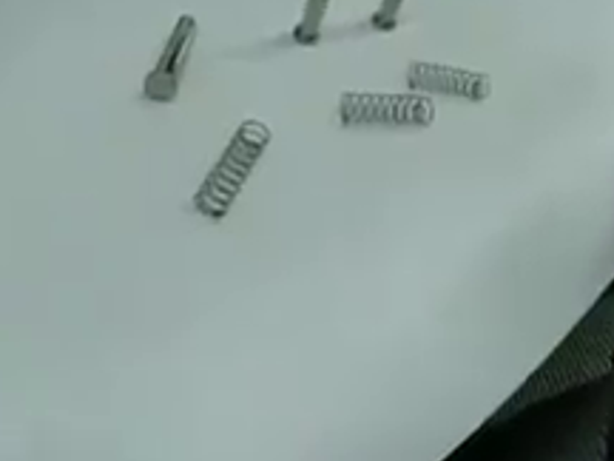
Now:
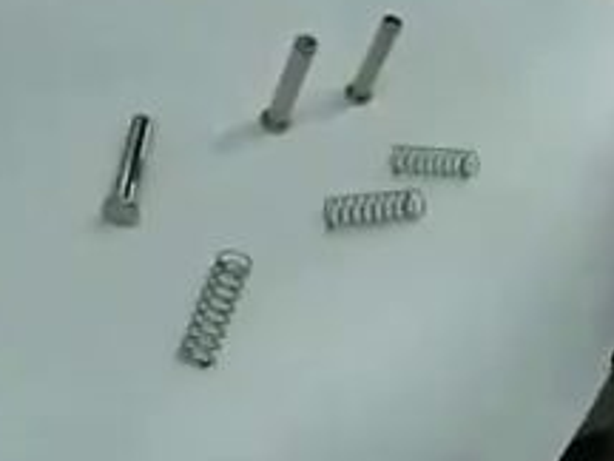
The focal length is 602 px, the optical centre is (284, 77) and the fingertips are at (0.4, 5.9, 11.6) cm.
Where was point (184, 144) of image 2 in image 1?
[221, 49]
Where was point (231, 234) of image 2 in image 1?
[255, 112]
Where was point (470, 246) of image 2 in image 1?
[477, 152]
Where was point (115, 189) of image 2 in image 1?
[157, 68]
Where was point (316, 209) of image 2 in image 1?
[334, 103]
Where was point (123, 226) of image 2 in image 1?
[159, 100]
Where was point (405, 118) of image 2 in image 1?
[425, 43]
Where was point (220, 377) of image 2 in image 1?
[231, 230]
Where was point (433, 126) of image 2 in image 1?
[451, 52]
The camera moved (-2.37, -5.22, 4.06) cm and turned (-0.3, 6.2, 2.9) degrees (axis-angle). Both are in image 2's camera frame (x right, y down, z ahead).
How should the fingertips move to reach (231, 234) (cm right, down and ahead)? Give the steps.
In image 1: (255, 112)
Lens distortion: small
Without the rotation = (255, 112) rotated by (0.3, -6.2, -2.9) degrees = (191, 112)
Disparity in y = 112 − 234 = -122 px
Pixels from centre = 112 − 77 = 35 px
Depth = (focal length × move down − pixels from centre × move ahead) ÷ disparity = (602 × (-5.22) − 35 × 4.06) ÷ (-122) = (-3142.44 − 142.1) ÷ (-122) = -3284.54 ÷ (-122) = 26.9 cm
Right of the camera ≈ -2.4 cm
Down from the camera ≈ 7.2 cm
From the fingertips = (right, down, depth) − fingertips = (-2.4, 7.2, 26.9) − (0.4, 5.9, 11.6) = (-2.8, 1.3, 15.3) cm
Between the fingers? no
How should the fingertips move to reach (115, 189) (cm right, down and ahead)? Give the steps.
In image 1: (157, 68)
Lens distortion: small
Without the rotation = (157, 68) rotated by (0.3, -6.2, -2.9) degrees = (87, 73)
Disparity in y = 73 − 189 = -116 px
Pixels from centre = 73 − 77 = -4 px
Depth = (focal length × move down − pixels from centre × move ahead) ÷ disparity = (602 × (-5.22) − (-4) × 4.06) ÷ (-116) = (-3142.44 − (-16.24)) ÷ (-116) = -3126.2 ÷ (-116) = 26.9 cm
Right of the camera ≈ -7.9 cm
Down from the camera ≈ 5.2 cm
From the fingertips = (right, down, depth) − fingertips = (-7.9, 5.2, 26.9) − (0.4, 5.9, 11.6) = (-8.3, -0.7, 15.3) cm
Between the fingers? no
